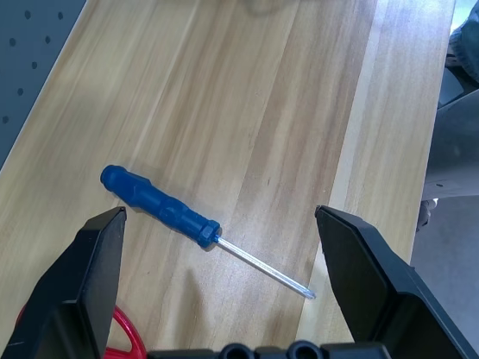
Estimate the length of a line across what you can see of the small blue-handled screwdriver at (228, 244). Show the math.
True size ≈ 15.6 cm
Opposite edges: (102, 171), (314, 294)
Size in the image = √((314 - 102)² + (294 - 171)²) = 245 px
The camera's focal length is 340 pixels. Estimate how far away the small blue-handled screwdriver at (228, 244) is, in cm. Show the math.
Distance from the camera = focal length · true size / size in the image = 340 · 15.6 / 245 = 21.6 cm
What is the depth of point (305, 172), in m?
0.231
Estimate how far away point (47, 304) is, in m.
0.077
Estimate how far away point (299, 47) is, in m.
0.258
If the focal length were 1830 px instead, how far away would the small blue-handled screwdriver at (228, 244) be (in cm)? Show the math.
Distance from the camera = focal length · true size / size in the image = 1830 · 15.6 / 245 = 116.5 cm
